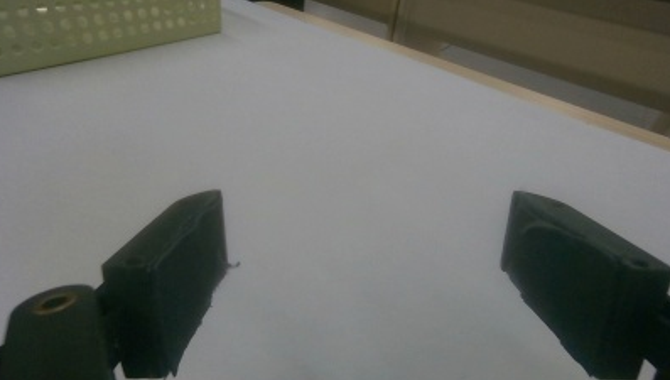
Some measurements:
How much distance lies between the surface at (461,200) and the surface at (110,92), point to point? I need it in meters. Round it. Roughly 0.31 meters in a straight line.
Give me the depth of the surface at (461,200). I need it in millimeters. 256 millimeters or so.
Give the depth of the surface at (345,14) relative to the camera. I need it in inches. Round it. About 76 inches from the camera.
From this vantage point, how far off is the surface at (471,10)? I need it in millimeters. The surface at (471,10) sits about 1542 millimeters away.
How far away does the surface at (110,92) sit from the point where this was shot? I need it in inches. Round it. Looks like 13 inches.
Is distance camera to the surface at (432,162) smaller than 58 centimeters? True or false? true
